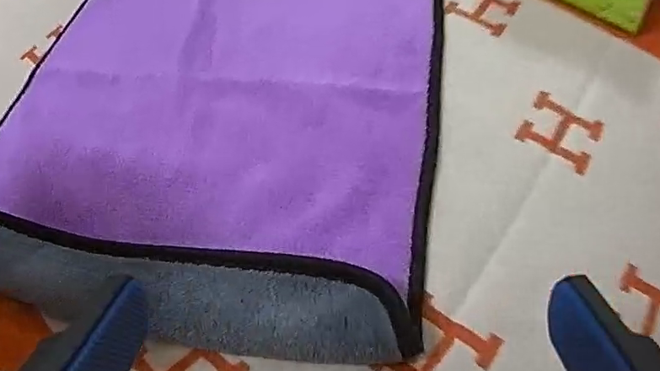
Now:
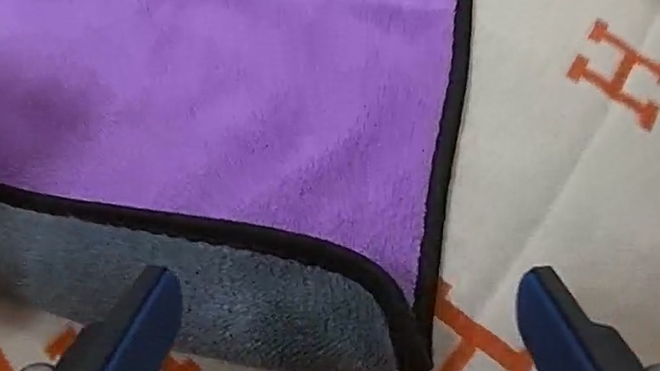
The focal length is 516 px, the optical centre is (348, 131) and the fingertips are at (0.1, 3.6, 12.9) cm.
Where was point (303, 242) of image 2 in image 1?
[328, 265]
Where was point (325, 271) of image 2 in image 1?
[345, 284]
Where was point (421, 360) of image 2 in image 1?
[416, 347]
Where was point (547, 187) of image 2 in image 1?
[502, 220]
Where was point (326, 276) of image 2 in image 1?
[345, 287]
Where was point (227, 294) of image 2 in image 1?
[273, 305]
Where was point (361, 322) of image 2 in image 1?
[371, 320]
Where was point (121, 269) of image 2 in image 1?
[190, 293]
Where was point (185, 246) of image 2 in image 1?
[239, 273]
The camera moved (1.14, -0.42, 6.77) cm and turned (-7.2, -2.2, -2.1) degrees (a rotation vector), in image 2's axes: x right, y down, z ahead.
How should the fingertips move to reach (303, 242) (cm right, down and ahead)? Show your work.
Same point in image 1: (328, 265)
Lens distortion: small
With the camera's turn undone = (328, 265) rotated by (7.2, 2.2, 2.1) degrees = (344, 197)
Disparity in y = 197 - 242 = -45 px
Pixels from centre = 197 - 131 = 66 px
Depth = (focal length * move down - pixels from centre * move ahead) / disparity = (516 * (-0.42) - 66 * 6.77) / (-45) = (-216.72 - 446.82) / (-45) = -663.54 / (-45) = 14.7 cm
Right of the camera = (x - centre x) * depth / focal length = (303 - 348) * 14.7 / 516 = -1.3 cm
Down from the camera = (y - centre y) * depth / focal length = (242 - 131) * 14.7 / 516 = 3.2 cm
From the fingertips = (right, down, depth) - fingertips = (-1.3, 3.2, 14.7) - (0.1, 3.6, 12.9) = (-1.4, -0.4, 1.8) cm
Between the fingers? no
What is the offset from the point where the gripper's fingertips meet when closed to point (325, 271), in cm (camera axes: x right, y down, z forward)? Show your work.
Same point in image 1: (345, 284)
Lens distortion: small
With the camera's turn undone = (345, 284) rotated by (7.2, 2.2, 2.1) degrees = (360, 216)
Disparity in y = 216 - 271 = -55 px
Pixels from centre = 216 - 131 = 85 px
Depth = (focal length * move down - pixels from centre * move ahead) / disparity = (516 * (-0.42) - 85 * 6.77) / (-55) = (-216.72 - 575.45) / (-55) = -792.17 / (-55) = 14.4 cm
Right of the camera = (x - centre x) * depth / focal length = (325 - 348) * 14.4 / 516 = -0.6 cm
Down from the camera = (y - centre y) * depth / focal length = (271 - 131) * 14.4 / 516 = 3.9 cm
From the fingertips = (right, down, depth) - fingertips = (-0.6, 3.9, 14.4) - (0.1, 3.6, 12.9) = (-0.7, 0.3, 1.5) cm
Between the fingers? maybe
